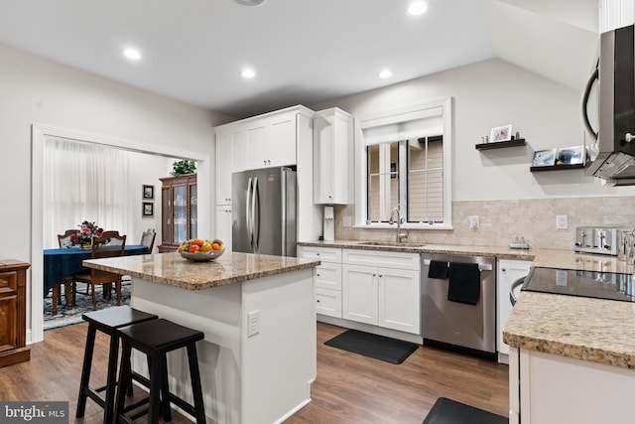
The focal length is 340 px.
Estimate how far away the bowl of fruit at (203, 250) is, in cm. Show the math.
Opposite edges: (177, 250), (224, 250)
Real span ≈ 30.8 cm
Span in the image = 224 − 177 = 47 px
Depth = focal length × real span ÷ span in the image = 340 × 30.8 ÷ 47 = 222.8 cm
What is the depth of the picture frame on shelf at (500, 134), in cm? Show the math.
Opposite edges: (489, 135), (511, 132)
Real span ≈ 20.9 cm
Span in the image = √((511 − 489)² + (135 − 132)²) = 22 px
Depth = focal length × real span ÷ span in the image = 340 × 20.9 ÷ 22 = 323.0 cm
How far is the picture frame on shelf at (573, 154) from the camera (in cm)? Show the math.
Opposite edges: (556, 156), (586, 154)
Real span ≈ 25.4 cm
Span in the image = √((586 − 556)² + (156 − 154)²) = 30 px
Depth = focal length × real span ÷ span in the image = 340 × 25.4 ÷ 30 = 287.9 cm
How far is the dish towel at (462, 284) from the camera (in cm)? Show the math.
Opposite edges: (464, 262), (464, 304)
Real span ≈ 34.2 cm
Span in the image = 304 − 262 = 42 px
Depth = focal length × real span ÷ span in the image = 340 × 34.2 ÷ 42 = 276.9 cm
